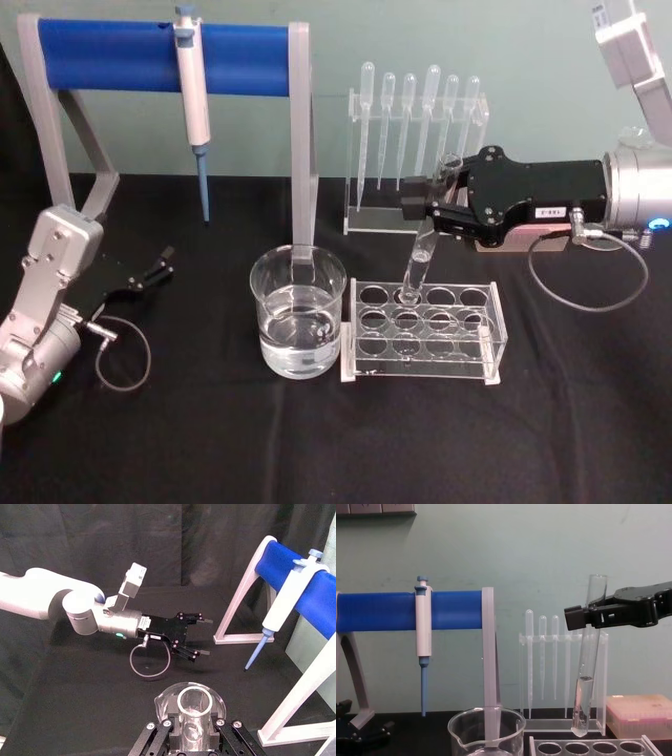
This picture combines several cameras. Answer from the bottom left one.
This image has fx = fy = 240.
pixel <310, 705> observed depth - 0.478 m
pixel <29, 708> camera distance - 0.457 m
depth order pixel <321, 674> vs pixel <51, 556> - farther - pixel <51, 556>
